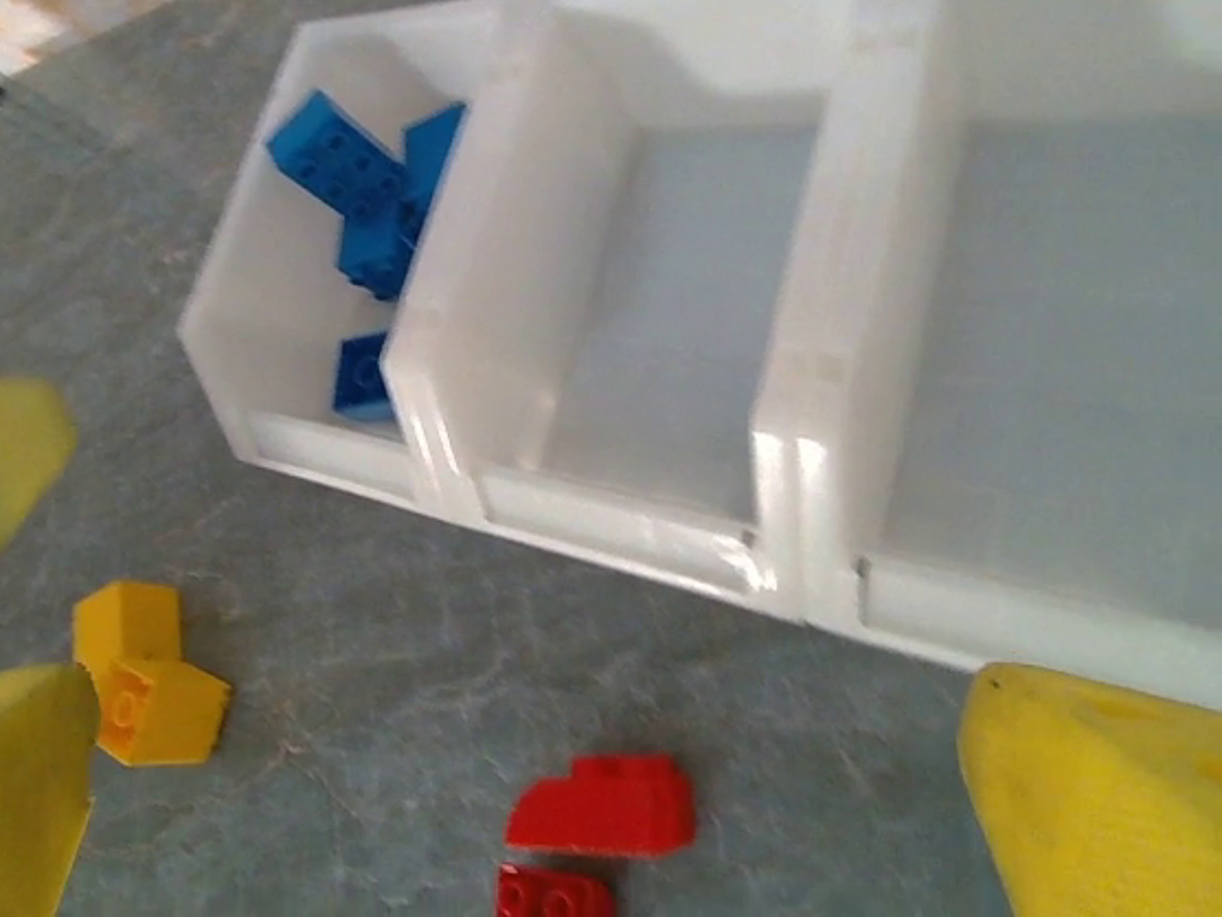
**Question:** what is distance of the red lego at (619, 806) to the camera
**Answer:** Its depth is about 9.3 inches.

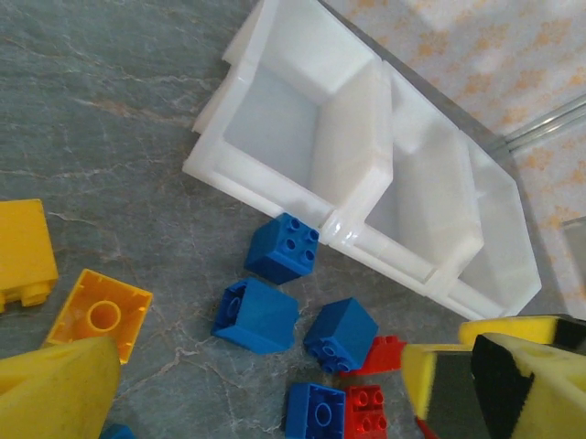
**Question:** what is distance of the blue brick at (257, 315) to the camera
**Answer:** Its depth is about 8.2 inches.

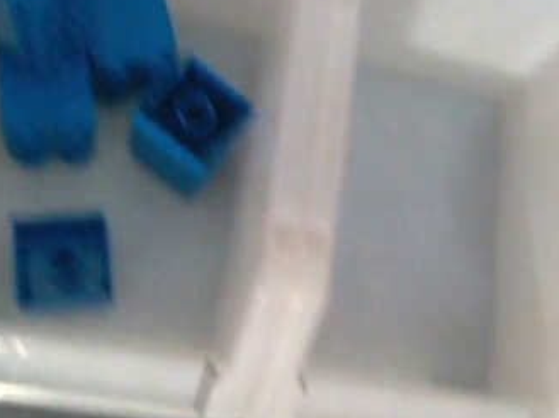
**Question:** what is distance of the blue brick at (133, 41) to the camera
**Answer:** Its depth is about 9.7 inches.

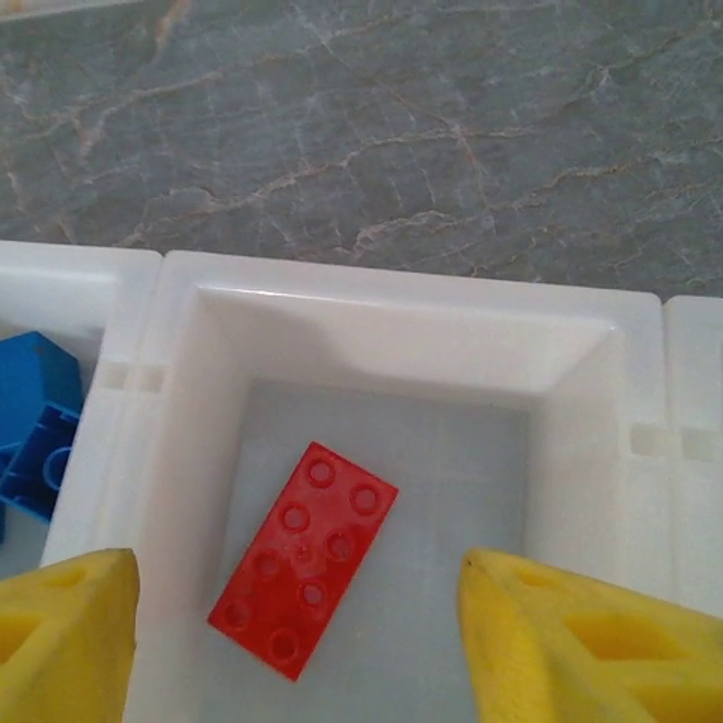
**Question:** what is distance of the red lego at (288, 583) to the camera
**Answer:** Its depth is about 6.6 inches.

